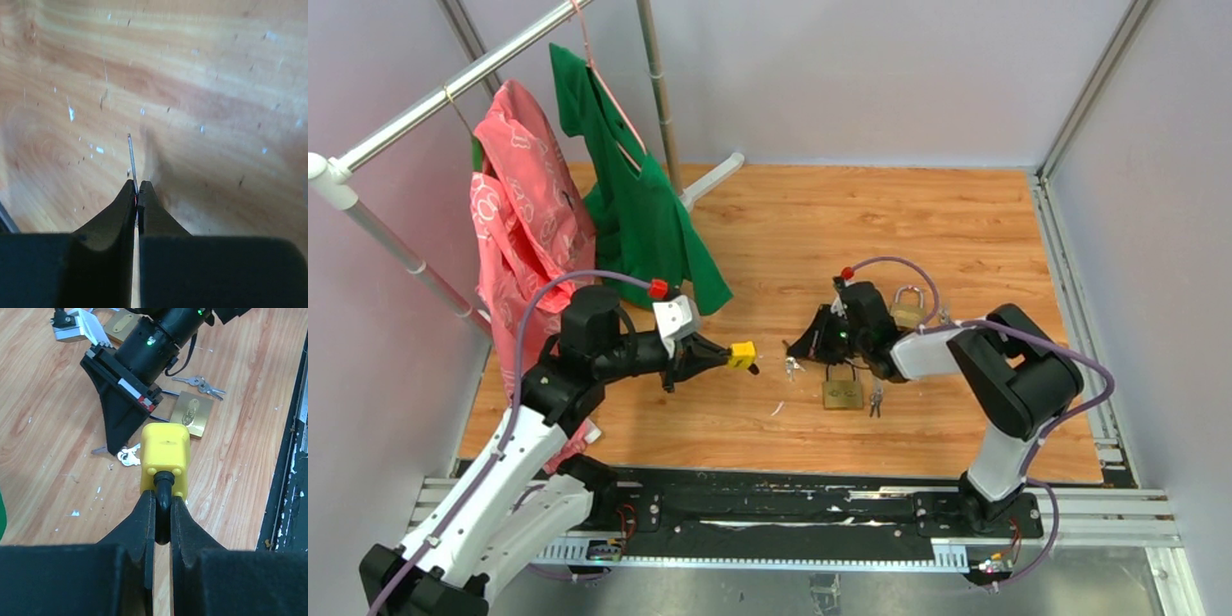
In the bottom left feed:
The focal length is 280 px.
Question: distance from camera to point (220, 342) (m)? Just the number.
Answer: 0.471

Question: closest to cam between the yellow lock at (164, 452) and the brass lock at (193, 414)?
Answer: yellow lock

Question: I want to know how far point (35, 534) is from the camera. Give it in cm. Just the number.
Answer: 33.9

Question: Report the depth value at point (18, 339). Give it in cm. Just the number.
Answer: 47.2

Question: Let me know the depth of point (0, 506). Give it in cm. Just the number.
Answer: 22.1

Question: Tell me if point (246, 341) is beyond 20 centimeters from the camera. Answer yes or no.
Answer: Yes

